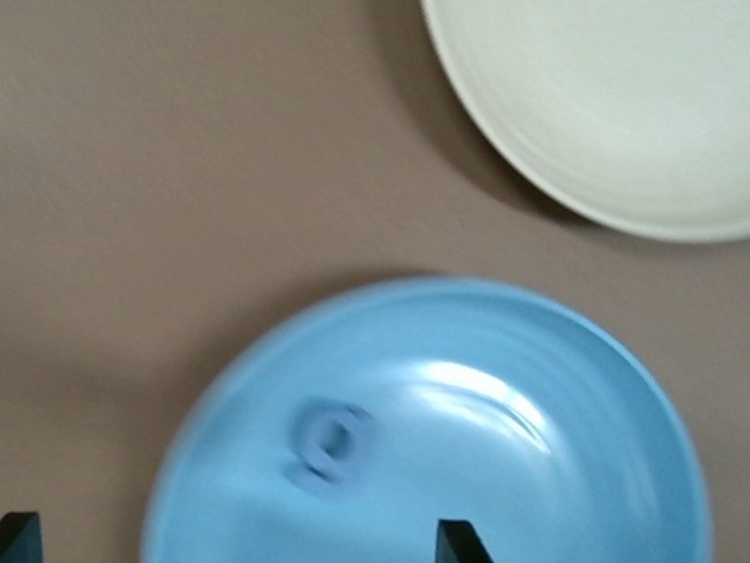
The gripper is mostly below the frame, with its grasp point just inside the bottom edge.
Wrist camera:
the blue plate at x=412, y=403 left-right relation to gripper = right
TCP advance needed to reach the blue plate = 8.2 centimeters
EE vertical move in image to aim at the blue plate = up
